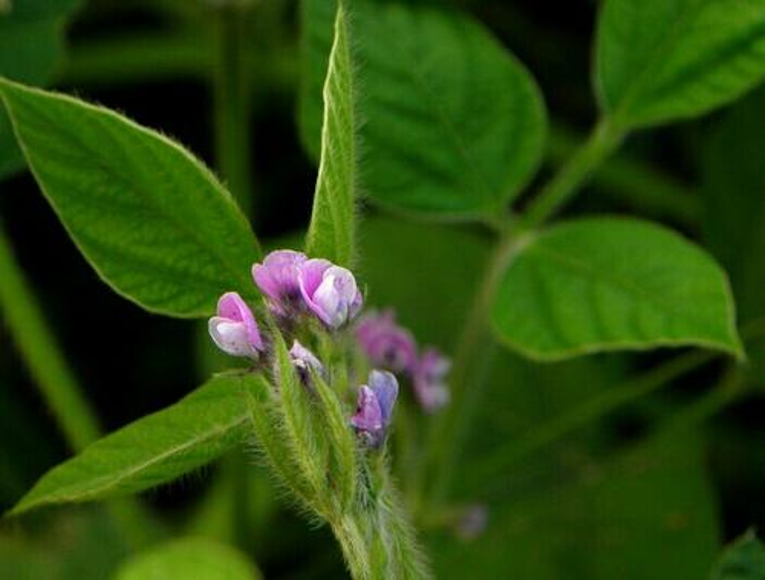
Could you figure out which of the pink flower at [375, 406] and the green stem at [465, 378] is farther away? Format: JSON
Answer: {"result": "green stem"}
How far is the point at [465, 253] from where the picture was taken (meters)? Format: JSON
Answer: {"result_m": 0.396}
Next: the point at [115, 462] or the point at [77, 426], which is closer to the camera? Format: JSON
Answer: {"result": "point at [115, 462]"}
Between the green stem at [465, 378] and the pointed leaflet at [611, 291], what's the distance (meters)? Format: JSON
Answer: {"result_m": 0.050}
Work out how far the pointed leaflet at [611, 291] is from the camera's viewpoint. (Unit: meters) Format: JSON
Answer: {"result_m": 0.289}
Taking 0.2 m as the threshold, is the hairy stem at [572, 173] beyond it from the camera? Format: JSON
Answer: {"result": true}
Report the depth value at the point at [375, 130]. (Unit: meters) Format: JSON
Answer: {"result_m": 0.301}
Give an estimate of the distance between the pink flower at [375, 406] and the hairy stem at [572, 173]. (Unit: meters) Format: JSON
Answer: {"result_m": 0.080}
